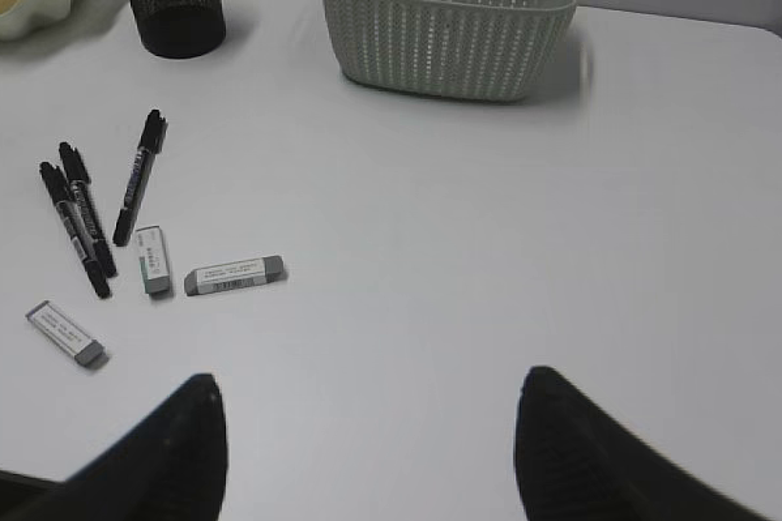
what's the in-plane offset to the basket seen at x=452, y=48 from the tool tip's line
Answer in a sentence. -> The lateral and vertical move bringing the gripper in line with the basket is 6.8cm right and 3.6cm up.
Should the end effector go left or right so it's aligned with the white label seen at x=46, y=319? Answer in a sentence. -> To reach the white label seen at x=46, y=319, the hand has to go left.
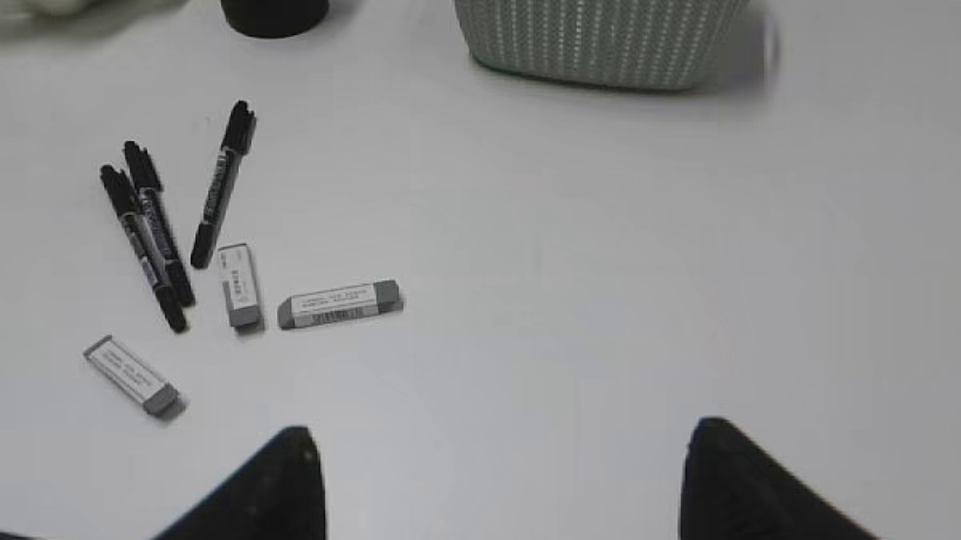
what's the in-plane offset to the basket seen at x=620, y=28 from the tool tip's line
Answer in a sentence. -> The lateral and vertical move bringing the gripper in line with the basket is 7.9cm right and 3.7cm up.
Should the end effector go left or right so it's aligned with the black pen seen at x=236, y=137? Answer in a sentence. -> To reach the black pen seen at x=236, y=137, the hand has to go left.
